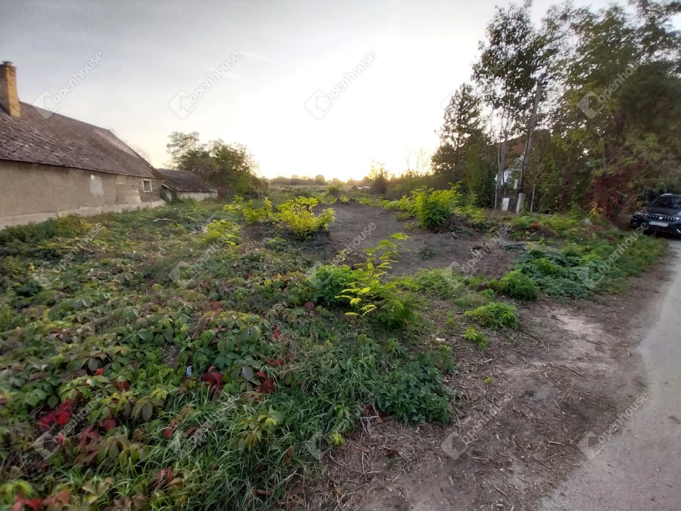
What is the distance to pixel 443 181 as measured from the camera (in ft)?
68.2

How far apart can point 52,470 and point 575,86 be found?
17.4m

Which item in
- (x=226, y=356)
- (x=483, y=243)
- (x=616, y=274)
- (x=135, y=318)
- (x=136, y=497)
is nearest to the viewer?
(x=136, y=497)

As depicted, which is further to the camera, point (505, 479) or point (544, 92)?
point (544, 92)

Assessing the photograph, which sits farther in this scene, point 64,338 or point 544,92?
point 544,92

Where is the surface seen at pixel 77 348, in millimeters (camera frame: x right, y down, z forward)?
(-2441, 867, 2658)

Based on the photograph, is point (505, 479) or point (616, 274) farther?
point (616, 274)

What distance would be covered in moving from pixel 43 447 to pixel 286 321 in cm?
226

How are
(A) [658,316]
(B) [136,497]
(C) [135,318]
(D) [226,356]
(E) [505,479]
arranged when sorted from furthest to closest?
(A) [658,316] > (C) [135,318] > (D) [226,356] > (E) [505,479] > (B) [136,497]

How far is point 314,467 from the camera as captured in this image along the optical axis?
7.35 ft

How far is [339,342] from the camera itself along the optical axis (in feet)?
11.5

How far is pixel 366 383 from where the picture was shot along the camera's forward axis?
2979mm

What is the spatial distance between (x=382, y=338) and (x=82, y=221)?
11185mm

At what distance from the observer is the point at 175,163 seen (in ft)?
95.7

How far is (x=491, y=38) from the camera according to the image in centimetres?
1541

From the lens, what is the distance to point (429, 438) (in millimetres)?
2607

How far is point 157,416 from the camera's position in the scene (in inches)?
93.4

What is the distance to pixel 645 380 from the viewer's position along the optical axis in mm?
3346

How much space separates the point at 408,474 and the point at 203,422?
1.70 m

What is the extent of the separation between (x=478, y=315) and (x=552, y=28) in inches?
653

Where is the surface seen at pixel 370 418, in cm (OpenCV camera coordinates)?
(29, 155, 272)

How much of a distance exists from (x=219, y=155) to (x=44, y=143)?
17.5 m

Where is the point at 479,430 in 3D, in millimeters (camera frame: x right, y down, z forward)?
(1307, 1644, 2688)
